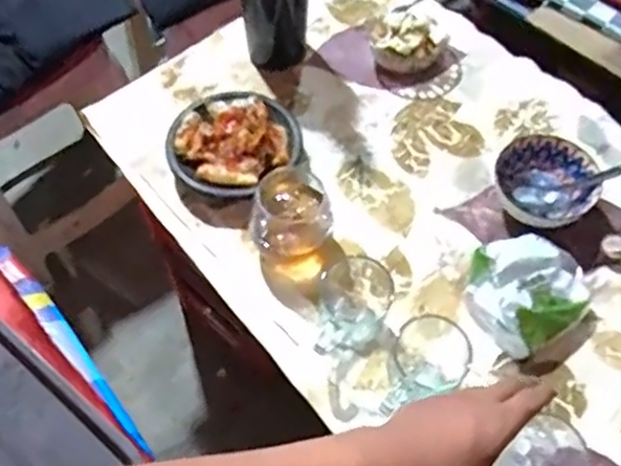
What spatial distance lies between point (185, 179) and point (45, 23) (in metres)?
0.451

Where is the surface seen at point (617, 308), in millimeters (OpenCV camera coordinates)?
(325, 80, 692)

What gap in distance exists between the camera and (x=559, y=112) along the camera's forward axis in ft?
2.699

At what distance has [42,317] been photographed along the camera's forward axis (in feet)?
2.528

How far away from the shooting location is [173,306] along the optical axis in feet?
3.834

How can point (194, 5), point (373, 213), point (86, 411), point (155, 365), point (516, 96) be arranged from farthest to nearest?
point (155, 365) > point (194, 5) > point (516, 96) > point (373, 213) > point (86, 411)

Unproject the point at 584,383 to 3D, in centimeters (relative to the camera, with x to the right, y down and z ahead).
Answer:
(27.4, 15.1, 65.1)

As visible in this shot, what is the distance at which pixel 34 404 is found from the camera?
68.2cm

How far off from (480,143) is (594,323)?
25.3 centimetres

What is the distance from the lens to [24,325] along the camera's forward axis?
28.00 inches

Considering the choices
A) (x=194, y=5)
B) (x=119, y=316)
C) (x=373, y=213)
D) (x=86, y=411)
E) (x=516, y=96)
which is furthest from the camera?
(x=119, y=316)

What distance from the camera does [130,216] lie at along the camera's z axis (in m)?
1.200

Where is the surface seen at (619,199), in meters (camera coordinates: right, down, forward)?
(0.358, -0.038, 0.763)

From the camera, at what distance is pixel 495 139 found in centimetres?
80.6

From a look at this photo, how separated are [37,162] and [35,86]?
0.534m

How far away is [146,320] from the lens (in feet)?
3.859

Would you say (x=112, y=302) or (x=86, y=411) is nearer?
(x=86, y=411)

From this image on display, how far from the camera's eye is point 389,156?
0.792 meters

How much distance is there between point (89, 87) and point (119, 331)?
44.2 cm

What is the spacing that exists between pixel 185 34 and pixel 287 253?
507 mm

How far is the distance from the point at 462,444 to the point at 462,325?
0.271m

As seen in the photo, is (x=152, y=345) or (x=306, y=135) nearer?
(x=306, y=135)

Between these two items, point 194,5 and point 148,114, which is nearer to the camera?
point 148,114
